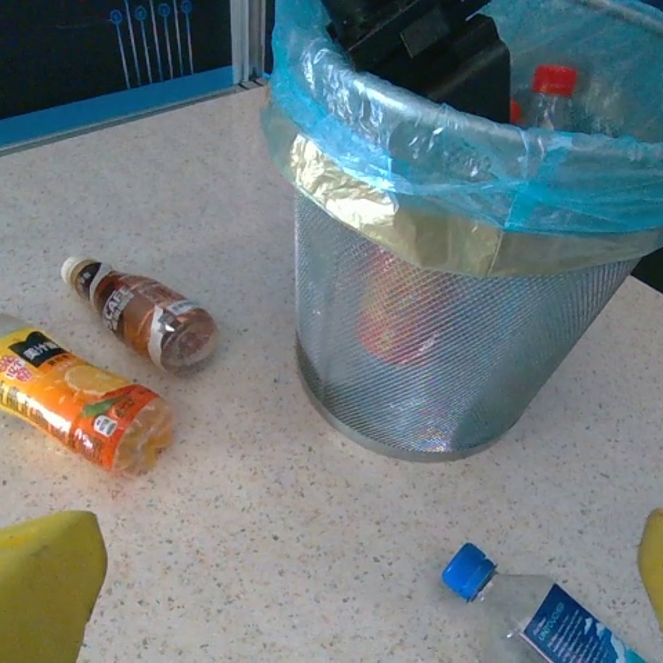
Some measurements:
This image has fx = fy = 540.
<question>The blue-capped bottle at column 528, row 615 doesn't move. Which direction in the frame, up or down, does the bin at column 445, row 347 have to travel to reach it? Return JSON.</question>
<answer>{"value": "down"}</answer>
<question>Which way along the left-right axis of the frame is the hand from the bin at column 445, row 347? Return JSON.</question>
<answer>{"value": "left"}</answer>
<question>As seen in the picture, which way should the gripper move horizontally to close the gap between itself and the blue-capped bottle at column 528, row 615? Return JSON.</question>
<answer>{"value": "right"}</answer>
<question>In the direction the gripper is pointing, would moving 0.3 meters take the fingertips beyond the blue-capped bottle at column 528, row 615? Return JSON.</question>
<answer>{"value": true}</answer>
